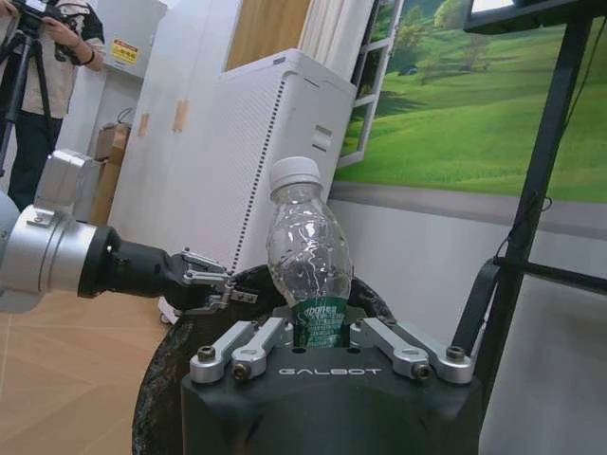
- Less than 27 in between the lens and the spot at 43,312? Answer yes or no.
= no
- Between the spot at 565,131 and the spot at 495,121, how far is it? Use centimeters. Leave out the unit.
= 17.9
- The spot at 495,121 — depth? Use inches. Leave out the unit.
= 37.0
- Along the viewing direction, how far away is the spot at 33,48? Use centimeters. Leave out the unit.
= 145.0
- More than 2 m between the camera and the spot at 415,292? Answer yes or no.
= no
